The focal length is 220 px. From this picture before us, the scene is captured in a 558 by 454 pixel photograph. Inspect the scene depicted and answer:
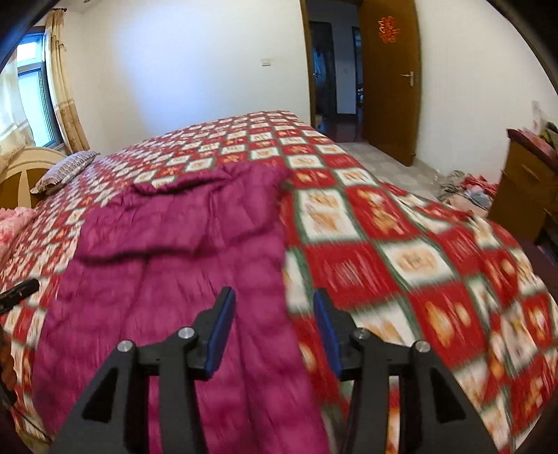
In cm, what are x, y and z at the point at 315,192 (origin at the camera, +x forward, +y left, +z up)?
(39.3, -7.8, 8.6)

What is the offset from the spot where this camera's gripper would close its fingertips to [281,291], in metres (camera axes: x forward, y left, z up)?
(0.092, -0.007, -0.020)

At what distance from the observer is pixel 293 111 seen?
205.4 centimetres

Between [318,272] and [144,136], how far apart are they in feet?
8.07

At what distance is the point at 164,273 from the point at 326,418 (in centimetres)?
24.9

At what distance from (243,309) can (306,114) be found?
7.900ft

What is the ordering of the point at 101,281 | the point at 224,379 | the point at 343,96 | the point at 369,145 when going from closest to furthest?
the point at 224,379 → the point at 101,281 → the point at 369,145 → the point at 343,96

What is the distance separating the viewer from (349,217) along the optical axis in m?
0.32

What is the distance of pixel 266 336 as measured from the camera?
0.633 ft

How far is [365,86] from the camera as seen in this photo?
1993 millimetres

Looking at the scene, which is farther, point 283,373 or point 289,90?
point 289,90

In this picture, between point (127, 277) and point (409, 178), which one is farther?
point (409, 178)

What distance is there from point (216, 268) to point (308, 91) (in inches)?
93.61

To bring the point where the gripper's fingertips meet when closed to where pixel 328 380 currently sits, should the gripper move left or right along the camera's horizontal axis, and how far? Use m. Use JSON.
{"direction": "right", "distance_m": 0.048}

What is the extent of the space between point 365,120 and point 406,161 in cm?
89.2

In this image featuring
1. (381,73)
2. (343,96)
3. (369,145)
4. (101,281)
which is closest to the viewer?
(101,281)

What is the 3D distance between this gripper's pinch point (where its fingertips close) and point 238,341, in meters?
0.09

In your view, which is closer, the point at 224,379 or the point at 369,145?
the point at 224,379

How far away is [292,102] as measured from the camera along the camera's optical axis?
198.5 cm

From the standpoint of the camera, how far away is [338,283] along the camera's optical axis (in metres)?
0.23

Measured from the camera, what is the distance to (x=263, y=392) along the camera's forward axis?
15.2cm

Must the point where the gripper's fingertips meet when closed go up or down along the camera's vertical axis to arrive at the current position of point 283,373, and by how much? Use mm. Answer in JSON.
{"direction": "down", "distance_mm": 86}

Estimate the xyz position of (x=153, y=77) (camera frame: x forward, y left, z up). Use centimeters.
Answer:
(147.0, 123.0, 163.7)

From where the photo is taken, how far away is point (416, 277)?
0.696 ft

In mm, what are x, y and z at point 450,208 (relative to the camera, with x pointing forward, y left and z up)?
(360, -397, 67)

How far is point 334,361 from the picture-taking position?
0.07 meters

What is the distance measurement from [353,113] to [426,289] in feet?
14.38
